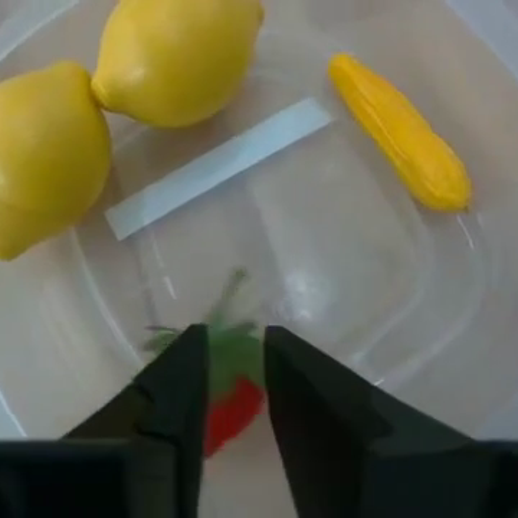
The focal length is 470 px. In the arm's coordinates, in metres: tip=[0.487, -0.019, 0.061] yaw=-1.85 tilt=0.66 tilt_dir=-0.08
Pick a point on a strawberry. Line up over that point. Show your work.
Strawberry: pixel (226, 410)
Where the gripper would land: (246, 361)
Gap right in the picture ~ -0.007 m
Gap up in the picture ~ -0.015 m
Picture right, in the arm's axes = (cos(yaw), sin(yaw)) = (cos(-1.85), sin(-1.85)) = (-0.276, -0.961)
Picture up, in the arm's axes = (-sin(yaw), cos(yaw)) = (0.961, -0.276)
Move = gap right * picture right + gap up * picture up = -0.007 * (-0.276, -0.961) + (-0.015) * (0.961, -0.276) = (-0.012, 0.011) m
New position = tip + move = (0.487, -0.019) + (-0.012, 0.011) = (0.475, -0.008) m
Distance to move = sqrt((-0.012)**2 + 0.011**2) = 0.016 m
Lined up already (within 0.02 m)? 0.016 < 0.02, so yes
